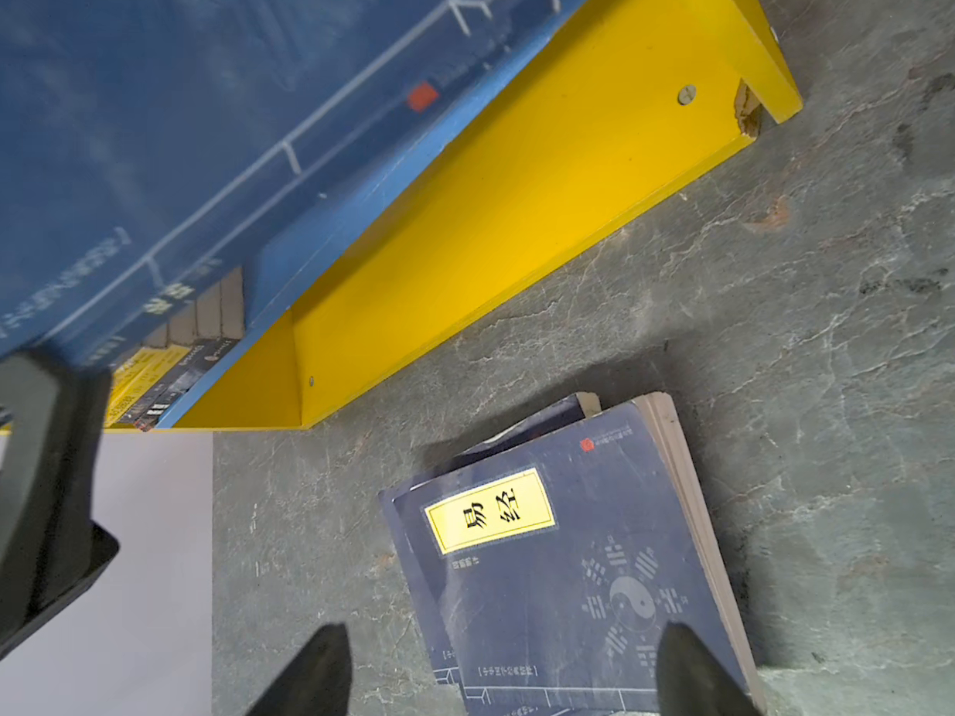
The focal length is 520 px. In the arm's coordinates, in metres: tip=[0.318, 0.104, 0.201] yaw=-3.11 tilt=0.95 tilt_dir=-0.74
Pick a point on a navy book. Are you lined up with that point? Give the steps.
Navy book: pixel (563, 545)
Spot straight below the gripper: (801, 522)
Error right in the image ≈ -0.110 m
Error up in the image ≈ -0.020 m
Image right, in the arm's axes = (cos(yaw), sin(yaw)) = (cos(-3.11), sin(-3.11)) = (-1.000, -0.032)
Image up, in the arm's axes = (-sin(yaw), cos(yaw)) = (0.032, -1.000)
Move = error right · image right + error up · image up = -0.110 · (-1.000, -0.032) + (-0.020) · (0.032, -1.000) = (0.109, 0.024) m
New position = tip + move = (0.318, 0.104) + (0.109, 0.024) = (0.427, 0.128) m
Length of the move = √(0.109² + 0.024²) = 0.112 m
Lined up (within 0.02 m)? 0.112 ≥ 0.02, so no
